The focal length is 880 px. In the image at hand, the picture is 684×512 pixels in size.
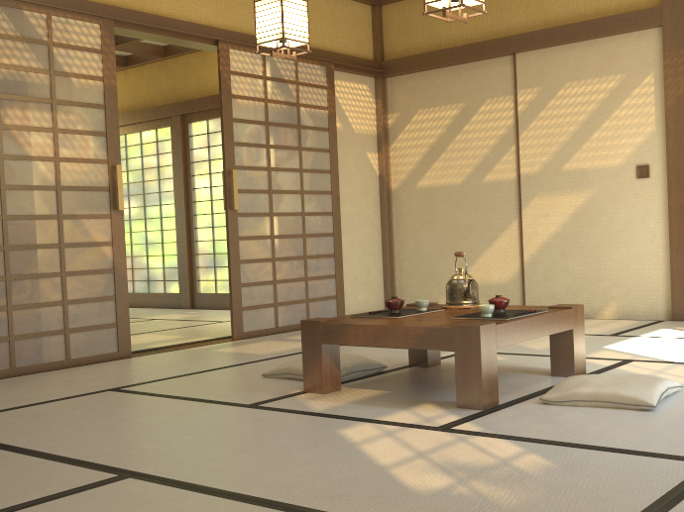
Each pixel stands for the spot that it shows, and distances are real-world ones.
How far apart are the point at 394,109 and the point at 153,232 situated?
3.78 metres

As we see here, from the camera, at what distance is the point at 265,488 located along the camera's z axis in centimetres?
262

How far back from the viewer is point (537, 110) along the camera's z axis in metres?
7.28

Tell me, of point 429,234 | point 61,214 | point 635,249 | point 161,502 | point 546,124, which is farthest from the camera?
point 429,234

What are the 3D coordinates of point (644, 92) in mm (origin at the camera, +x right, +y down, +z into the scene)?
(2323, -1255, 6689)

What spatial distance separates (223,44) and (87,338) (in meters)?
2.44

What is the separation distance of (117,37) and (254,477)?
7722mm

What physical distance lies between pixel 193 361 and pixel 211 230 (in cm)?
454

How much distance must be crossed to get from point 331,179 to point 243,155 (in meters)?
1.03

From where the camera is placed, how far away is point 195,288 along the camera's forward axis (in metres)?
10.1

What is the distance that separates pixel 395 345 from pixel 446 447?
908mm

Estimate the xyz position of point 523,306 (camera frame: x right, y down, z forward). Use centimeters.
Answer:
(94, 26, 450)

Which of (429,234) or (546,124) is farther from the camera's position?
(429,234)

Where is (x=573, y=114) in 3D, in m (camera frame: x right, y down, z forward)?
(1.87, -1.15, 7.07)

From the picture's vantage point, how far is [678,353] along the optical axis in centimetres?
490

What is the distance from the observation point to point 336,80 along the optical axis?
783cm

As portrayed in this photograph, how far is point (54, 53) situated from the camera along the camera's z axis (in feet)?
18.3

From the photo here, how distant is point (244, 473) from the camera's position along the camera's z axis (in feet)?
9.18

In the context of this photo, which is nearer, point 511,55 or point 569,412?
point 569,412

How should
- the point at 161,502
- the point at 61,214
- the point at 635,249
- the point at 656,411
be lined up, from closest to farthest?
the point at 161,502 < the point at 656,411 < the point at 61,214 < the point at 635,249

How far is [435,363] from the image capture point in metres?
4.88

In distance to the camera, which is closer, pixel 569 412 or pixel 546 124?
pixel 569 412

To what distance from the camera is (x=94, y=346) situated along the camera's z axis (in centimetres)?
575
